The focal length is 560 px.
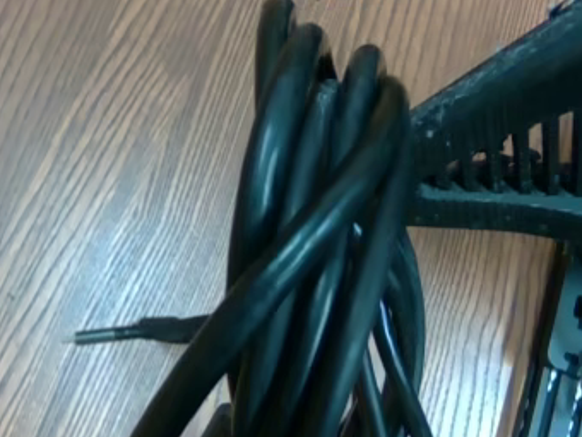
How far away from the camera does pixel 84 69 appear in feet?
1.32

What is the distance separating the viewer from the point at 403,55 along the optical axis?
43.9cm

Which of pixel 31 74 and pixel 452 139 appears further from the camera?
pixel 31 74

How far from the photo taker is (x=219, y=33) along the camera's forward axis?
1.395ft

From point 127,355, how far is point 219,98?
193 millimetres

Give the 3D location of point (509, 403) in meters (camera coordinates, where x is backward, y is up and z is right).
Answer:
(-0.379, -0.127, 0.149)

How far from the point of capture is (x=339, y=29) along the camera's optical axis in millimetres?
438

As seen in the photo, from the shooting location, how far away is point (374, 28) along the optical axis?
442 millimetres

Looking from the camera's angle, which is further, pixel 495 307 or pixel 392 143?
pixel 495 307

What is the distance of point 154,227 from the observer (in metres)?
0.38

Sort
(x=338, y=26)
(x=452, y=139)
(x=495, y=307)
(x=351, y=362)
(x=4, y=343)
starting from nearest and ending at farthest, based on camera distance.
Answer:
(x=351, y=362), (x=452, y=139), (x=4, y=343), (x=495, y=307), (x=338, y=26)

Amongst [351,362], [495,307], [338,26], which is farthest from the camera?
[338,26]

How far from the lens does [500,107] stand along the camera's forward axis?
90 millimetres

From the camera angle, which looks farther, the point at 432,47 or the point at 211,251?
the point at 432,47

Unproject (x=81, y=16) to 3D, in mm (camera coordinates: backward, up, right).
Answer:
(-414, 150, -156)

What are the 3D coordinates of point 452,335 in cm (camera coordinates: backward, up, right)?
(-38.7, -8.1, 11.2)

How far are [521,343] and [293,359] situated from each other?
365 mm

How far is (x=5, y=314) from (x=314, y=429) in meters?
0.34

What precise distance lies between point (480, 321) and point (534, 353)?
44 mm

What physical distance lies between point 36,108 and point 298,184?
37.1 centimetres

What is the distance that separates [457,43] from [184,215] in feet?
0.84

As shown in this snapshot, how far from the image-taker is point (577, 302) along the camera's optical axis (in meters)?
0.38

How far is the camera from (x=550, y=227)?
0.351ft
